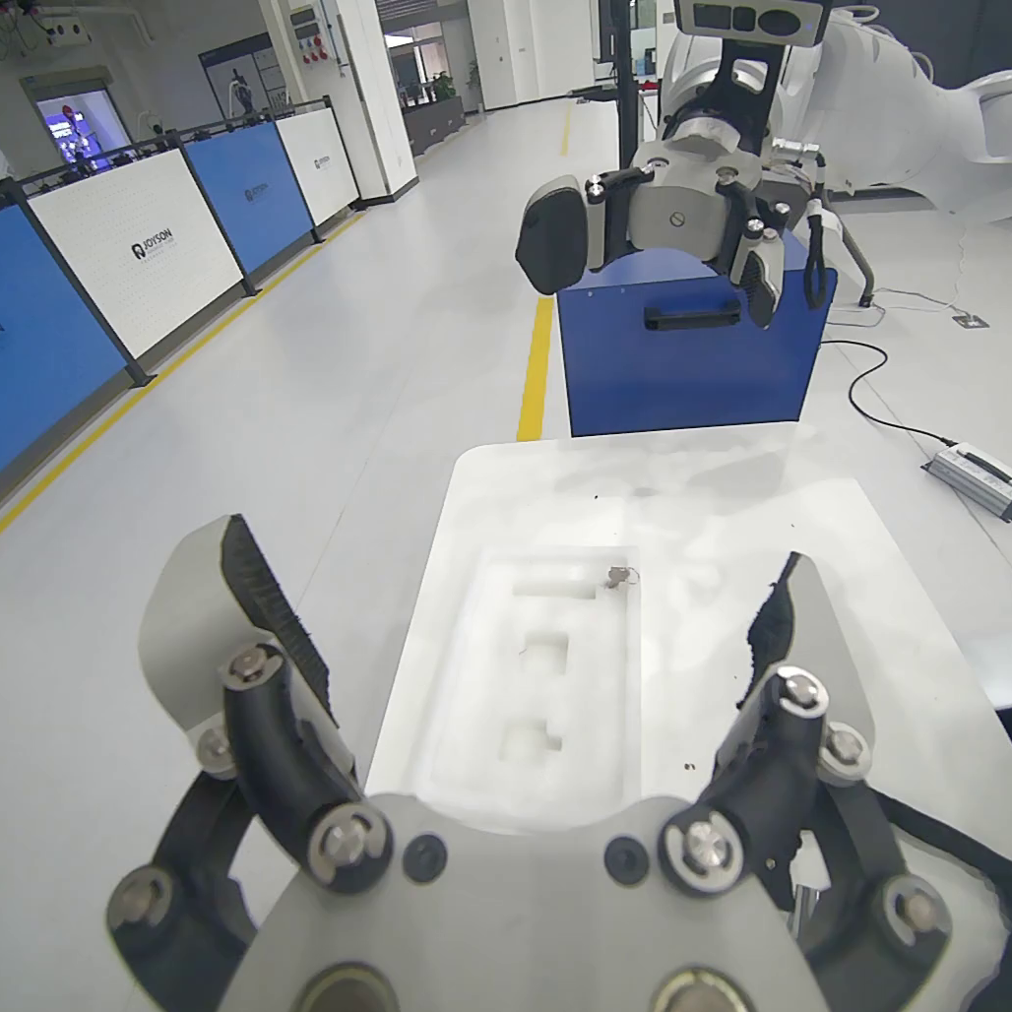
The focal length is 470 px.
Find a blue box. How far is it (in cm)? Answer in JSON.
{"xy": [630, 377], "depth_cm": 79.7}
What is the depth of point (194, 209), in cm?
325.5
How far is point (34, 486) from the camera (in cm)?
217.1
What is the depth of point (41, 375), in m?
2.330
